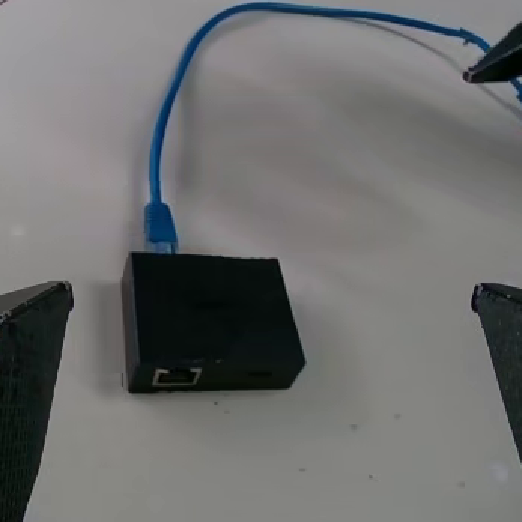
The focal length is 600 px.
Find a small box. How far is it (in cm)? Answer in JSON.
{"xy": [211, 327], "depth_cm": 18.8}
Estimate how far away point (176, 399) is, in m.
0.187
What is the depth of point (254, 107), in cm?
30.0
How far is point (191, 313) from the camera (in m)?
0.189
